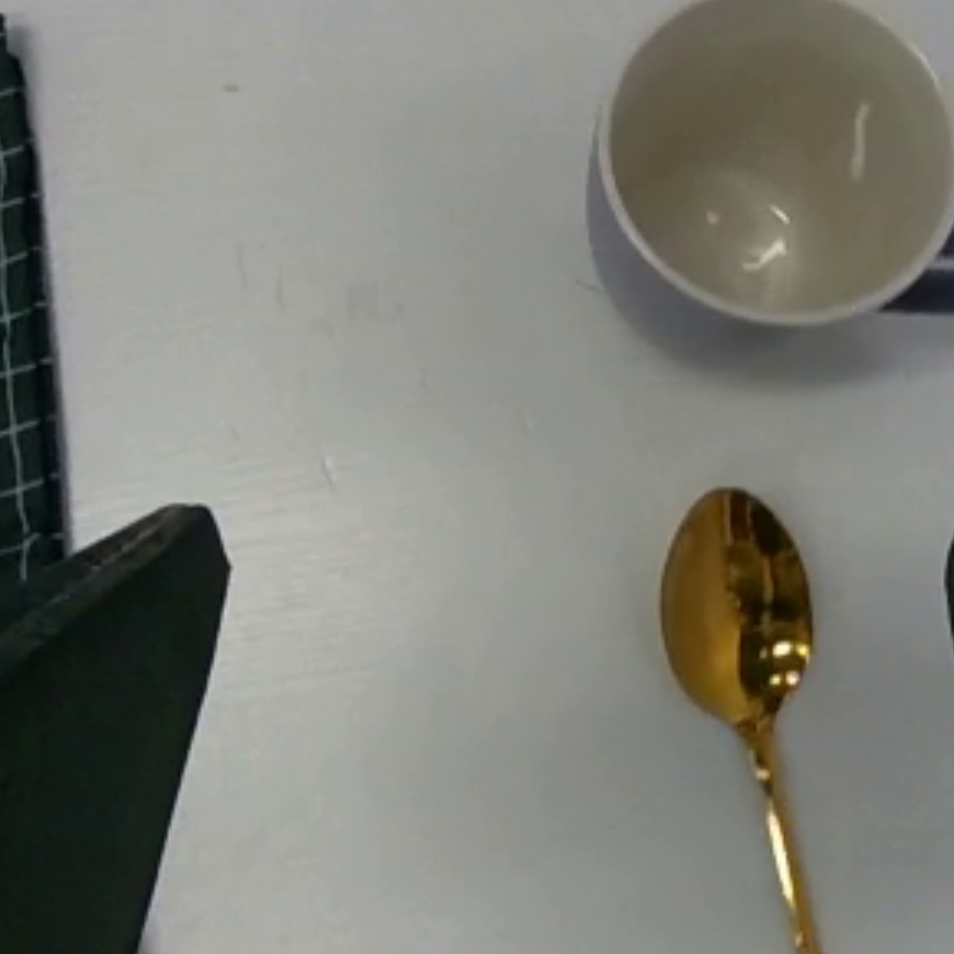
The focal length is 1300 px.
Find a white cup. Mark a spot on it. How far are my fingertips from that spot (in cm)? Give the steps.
Where the fingertips would meet: pixel (578, 532), depth ≈ 14.9 cm
White cup: pixel (781, 172), depth ≈ 36.1 cm
Ahead = object depth - fingertip depth = 36.1 - 14.9 = 21.2 cm
Right of the fingertips ≈ 5.7 cm
Down from the fingertips ≈ -7.0 cm
Distance = sqrt(ahead^2 + right^2 + down^2) = sqrt(21.2^2 + 5.7^2 + (-7.0)^2) = 23.0 cm
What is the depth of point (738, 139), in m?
0.352
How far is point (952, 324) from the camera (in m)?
0.390
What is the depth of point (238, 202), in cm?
37.8
